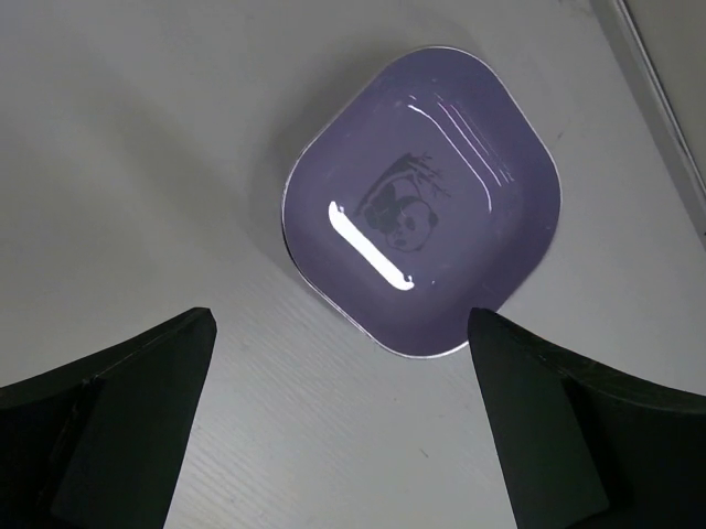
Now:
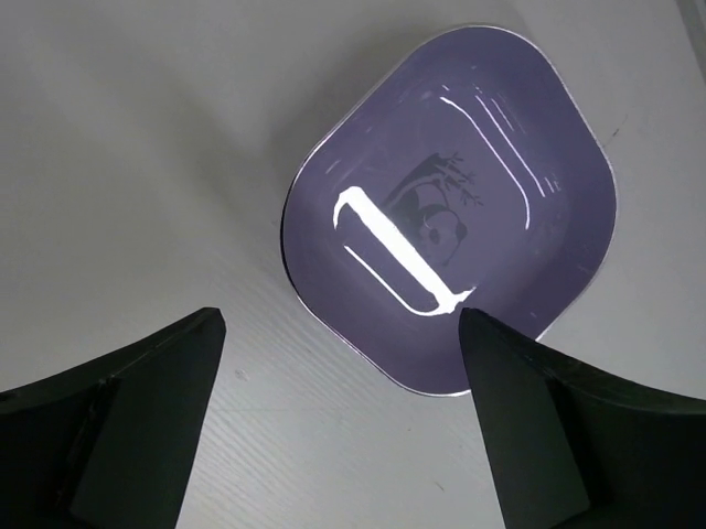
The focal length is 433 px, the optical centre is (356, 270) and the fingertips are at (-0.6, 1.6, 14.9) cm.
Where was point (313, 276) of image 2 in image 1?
[308, 257]
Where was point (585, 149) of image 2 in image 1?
[531, 147]
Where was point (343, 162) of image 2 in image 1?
[328, 162]
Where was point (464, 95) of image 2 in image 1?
[429, 103]
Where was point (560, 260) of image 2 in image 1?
[518, 240]
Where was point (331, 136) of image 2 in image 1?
[314, 142]
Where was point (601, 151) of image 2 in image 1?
[545, 149]
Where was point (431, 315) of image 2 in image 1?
[410, 290]
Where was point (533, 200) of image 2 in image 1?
[492, 189]
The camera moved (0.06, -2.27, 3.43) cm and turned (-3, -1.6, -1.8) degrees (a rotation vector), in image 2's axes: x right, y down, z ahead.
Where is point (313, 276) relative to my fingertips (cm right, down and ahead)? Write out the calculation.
Match in image 1: (308, 257)
Lens distortion: small
Corrected for the turn = (308, 257) rotated by (3, 1.6, 1.8) degrees = (321, 233)
Disparity in y = 233 - 276 = -43 px
Pixels from centre = 233 - 270 = -37 px
Depth = (focal length * move down - pixels from centre * move ahead) / disparity = (433 * (-2.27) - (-37) * 3.43) / (-43) = (-982.91 - (-126.91)) / (-43) = -856 / (-43) = 19.9 cm
Right of the camera = (x - centre x) * depth / focal length = (313 - 356) * 19.9 / 433 = -2.0 cm
Down from the camera = (y - centre y) * depth / focal length = (276 - 270) * 19.9 / 433 = 0.3 cm
Offset = (right, down, depth) - fingertips = (-2.0, 0.3, 19.9) - (-0.6, 1.6, 14.9) = (-1.4, -1.3, 5.0) cm
Between the fingers? no
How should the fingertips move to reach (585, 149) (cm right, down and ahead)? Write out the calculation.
Match in image 1: (531, 147)
Lens distortion: small
Corrected for the turn = (531, 147) rotated by (3, 1.6, 1.8) degrees = (552, 126)
Disparity in x = 552 - 585 = -33 px
Pixels from centre = 552 - 356 = 196 px
Depth = (focal length * move right - pixels from centre * move ahead) / disparity = (433 * 0.06 - 196 * 3.43) / (-33) = (25.98 - 672.28) / (-33) = -646.3 / (-33) = 19.6 cm
Right of the camera: about 10.5 cm
Down from the camera: about -5.6 cm
Offset = (right, down, depth) - fingertips = (10.5, -5.6, 19.6) - (-0.6, 1.6, 14.9) = (11.1, -7.2, 4.7) cm
Between the fingers? no
